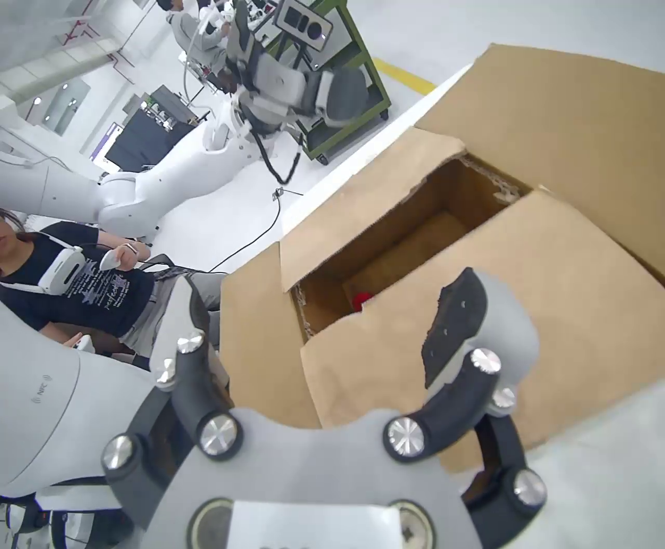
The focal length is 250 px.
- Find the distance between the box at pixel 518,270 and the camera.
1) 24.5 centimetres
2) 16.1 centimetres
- 2
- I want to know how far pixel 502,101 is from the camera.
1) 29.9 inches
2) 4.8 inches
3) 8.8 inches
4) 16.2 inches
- 3
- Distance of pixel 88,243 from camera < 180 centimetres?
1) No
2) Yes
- 2
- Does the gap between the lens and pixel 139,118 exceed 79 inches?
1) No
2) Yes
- 2
